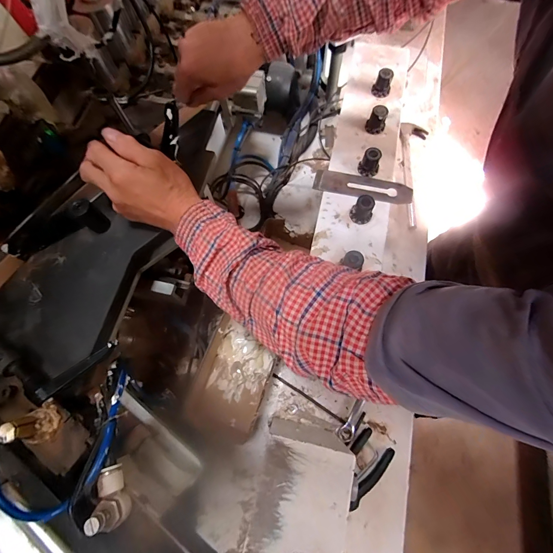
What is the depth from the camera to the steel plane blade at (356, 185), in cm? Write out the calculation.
Opposite edges: (314, 179), (413, 196)
Real size parallel to the image plane ≈ 18.2 cm
Size in pixels = √((413 − 314)² + (196 − 179)²) = 100 px
Focal length ≈ 300 px
Distance = focal length × real size ÷ size in pixels = 300 × 18.2 ÷ 100 = 54.6 cm
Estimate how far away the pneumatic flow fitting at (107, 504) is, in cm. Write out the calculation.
Opposite edges: (119, 464), (97, 534)
Real size parallel to the image plane ≈ 5.7 cm
Size in pixels = √((119 − 97)² + (534 − 464)²) = 73 px
Distance = focal length × real size ÷ size in pixels = 300 × 5.7 ÷ 73 = 23.4 cm
